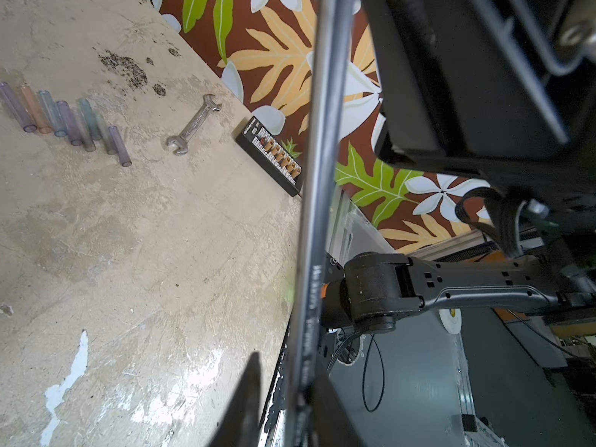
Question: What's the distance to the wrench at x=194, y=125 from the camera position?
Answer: 0.373 m

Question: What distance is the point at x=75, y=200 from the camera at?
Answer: 0.236 m

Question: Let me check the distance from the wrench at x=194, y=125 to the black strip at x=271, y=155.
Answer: 0.137 m

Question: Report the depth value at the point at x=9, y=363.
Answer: 0.171 m

